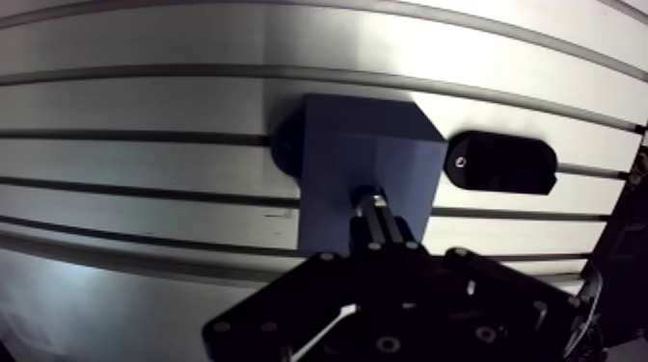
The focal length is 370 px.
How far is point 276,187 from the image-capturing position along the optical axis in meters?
0.28

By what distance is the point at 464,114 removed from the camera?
0.806 feet

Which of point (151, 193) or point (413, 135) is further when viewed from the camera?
point (151, 193)

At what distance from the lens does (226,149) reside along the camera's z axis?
26.2 cm

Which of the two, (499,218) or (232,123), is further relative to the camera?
(499,218)

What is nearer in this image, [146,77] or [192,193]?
[146,77]

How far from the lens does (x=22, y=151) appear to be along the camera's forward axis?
0.851ft

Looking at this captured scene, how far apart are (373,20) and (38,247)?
1.246 ft

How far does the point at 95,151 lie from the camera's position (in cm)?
26.1

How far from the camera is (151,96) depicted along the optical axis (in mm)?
240

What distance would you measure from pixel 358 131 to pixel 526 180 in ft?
0.45

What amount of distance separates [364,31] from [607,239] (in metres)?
0.37

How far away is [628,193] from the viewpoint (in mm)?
292

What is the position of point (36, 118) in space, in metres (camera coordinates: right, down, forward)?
(-0.230, -0.055, 0.244)

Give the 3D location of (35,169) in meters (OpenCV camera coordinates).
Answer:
(-0.250, -0.014, 0.269)

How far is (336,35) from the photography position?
8.70 inches

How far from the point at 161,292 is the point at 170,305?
1.9cm
